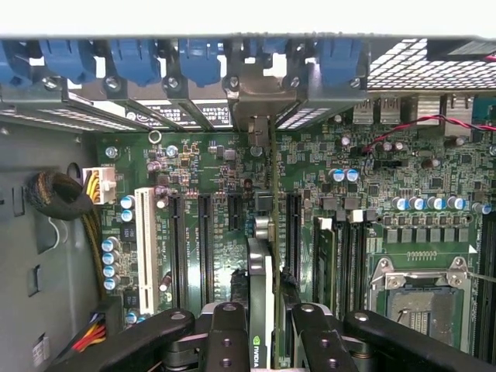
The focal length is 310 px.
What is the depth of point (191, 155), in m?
0.212
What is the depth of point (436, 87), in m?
0.175
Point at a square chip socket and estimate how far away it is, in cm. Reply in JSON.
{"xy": [422, 298], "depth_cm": 22.3}
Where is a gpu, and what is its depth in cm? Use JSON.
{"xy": [261, 310], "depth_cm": 13.3}
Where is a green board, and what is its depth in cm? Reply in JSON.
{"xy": [217, 201], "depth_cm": 21.5}
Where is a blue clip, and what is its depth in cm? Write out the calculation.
Pixel: (139, 58)
Opposite edges: (114, 65), (156, 56)
Size in pixels = √((156 − 114)² + (65 − 56)²) = 43 px
True size ≈ 1.2 cm
Distance = focal length × true size ÷ size in pixels = 310 × 1.2 ÷ 43 = 8.7 cm
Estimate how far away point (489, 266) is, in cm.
22.1
